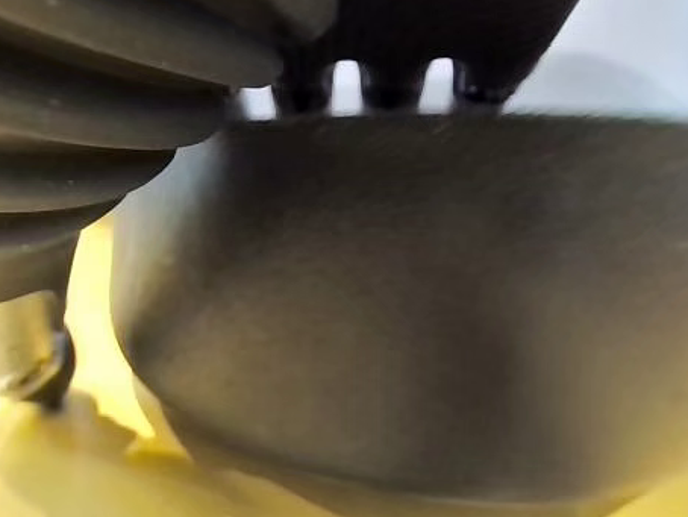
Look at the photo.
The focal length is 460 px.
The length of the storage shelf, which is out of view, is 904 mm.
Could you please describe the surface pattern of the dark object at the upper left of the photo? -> Thick ridges or ribs
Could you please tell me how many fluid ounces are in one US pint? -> 16 US fluid ounces
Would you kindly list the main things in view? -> Dark ribbed part, large dark rounded object, black part with slots, yellow surface
How far is the surface at 156,272 from me, looking through this camera? -> 7.7cm
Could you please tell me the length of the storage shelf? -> The storage shelf is 904 mm long.
Is the dark rounded plastic housing at 455,320 out past 3cm from the camera? -> Yes
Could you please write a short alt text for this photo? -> A blurry close-up of a large dark rounded object beside dark ribbed parts, with a bright yellow area below.
Let me check the distance from the dark rounded plastic housing at 455,320 to the surface at 412,64. -> 3.9cm
